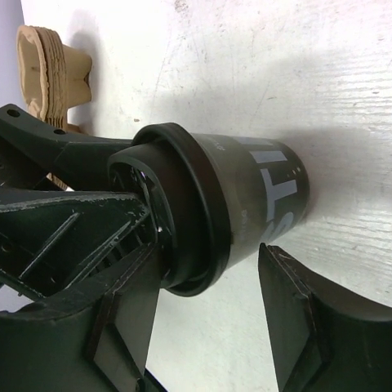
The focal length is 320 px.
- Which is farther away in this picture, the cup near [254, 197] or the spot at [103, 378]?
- Looks like the cup near [254, 197].
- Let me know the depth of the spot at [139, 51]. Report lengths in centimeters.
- It's roughly 33.0 centimeters from the lens.
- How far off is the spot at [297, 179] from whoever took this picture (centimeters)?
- The depth is 18.7 centimeters.
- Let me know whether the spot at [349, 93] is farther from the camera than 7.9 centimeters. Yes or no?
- Yes
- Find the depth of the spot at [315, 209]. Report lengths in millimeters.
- The camera is 201 millimeters from the spot at [315, 209].
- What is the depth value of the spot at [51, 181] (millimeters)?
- Roughly 223 millimeters.
